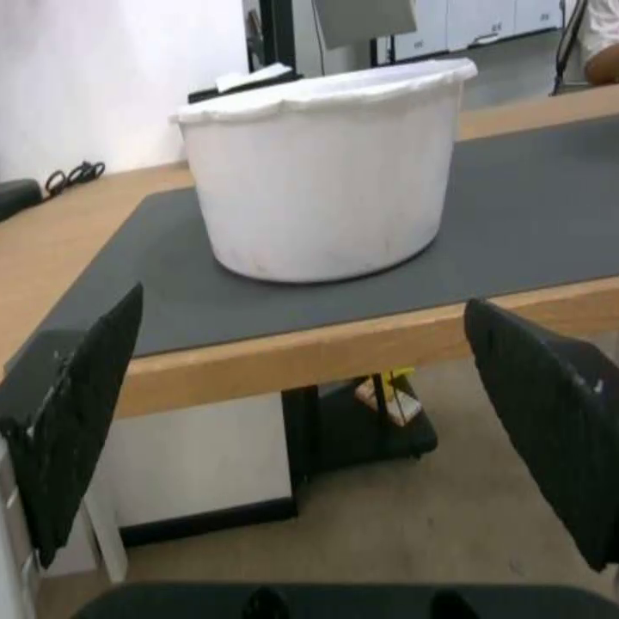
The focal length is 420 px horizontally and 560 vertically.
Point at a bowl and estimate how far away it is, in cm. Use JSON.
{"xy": [327, 168], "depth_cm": 25.8}
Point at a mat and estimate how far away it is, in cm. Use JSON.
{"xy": [545, 205], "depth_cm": 36.2}
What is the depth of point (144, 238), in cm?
45.1
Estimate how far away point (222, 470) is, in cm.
112.4
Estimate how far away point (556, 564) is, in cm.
100.1
